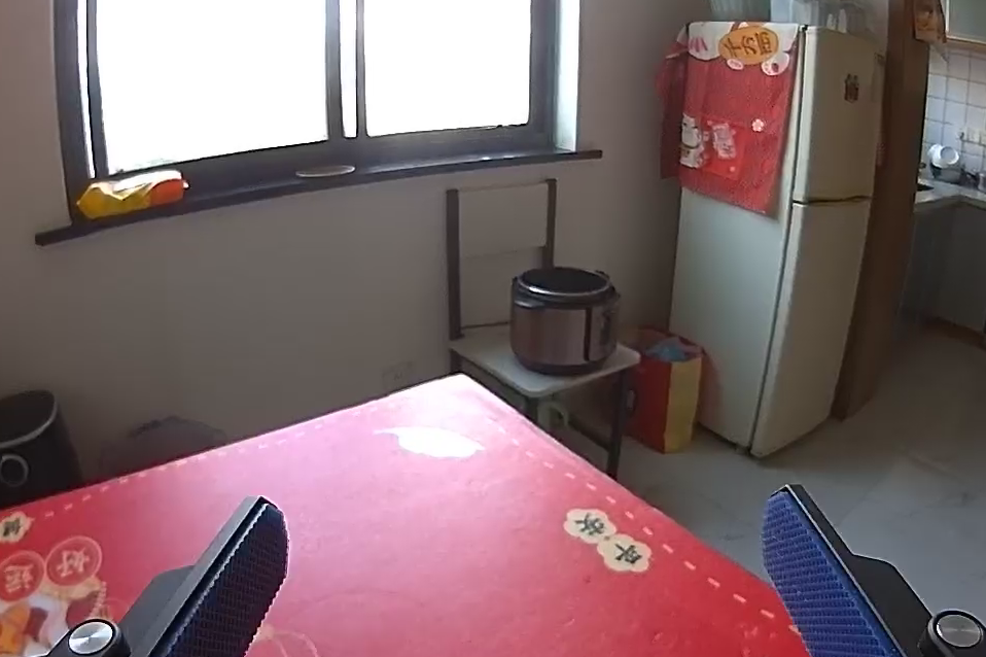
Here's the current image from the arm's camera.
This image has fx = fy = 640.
the fridge z-depth (meters) ... 1.8
the rice cooker near (566, 308) z distance from camera (meters) ... 1.5
